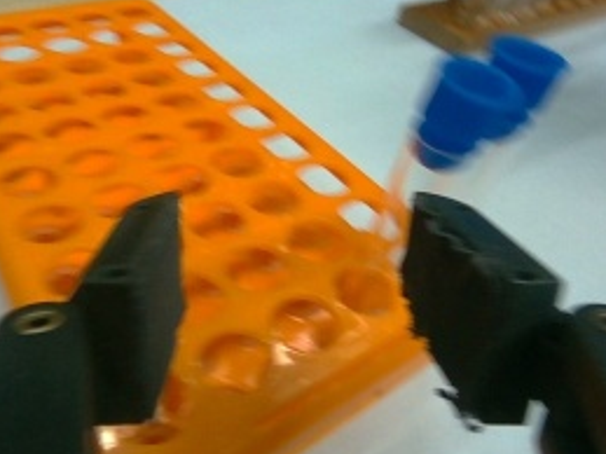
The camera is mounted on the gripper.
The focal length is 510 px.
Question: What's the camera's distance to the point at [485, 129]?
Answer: The scene depth at the point at [485, 129] is 4.0 inches.

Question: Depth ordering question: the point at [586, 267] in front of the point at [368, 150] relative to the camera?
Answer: yes

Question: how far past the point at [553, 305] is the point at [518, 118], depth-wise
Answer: The range offset of the point at [518, 118] beyond the point at [553, 305] is 1.7 inches.

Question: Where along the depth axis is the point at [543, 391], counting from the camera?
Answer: The estimated depth of the point at [543, 391] from the camera is 3.0 inches.

